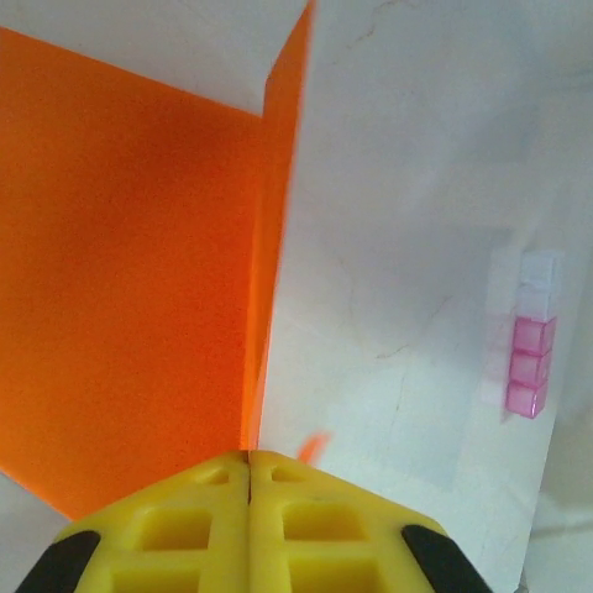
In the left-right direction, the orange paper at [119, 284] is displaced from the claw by 1.4 inches left.
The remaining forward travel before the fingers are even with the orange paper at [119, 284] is 2.1 inches.
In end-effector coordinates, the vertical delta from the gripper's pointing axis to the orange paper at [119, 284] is 0.7 inches up.
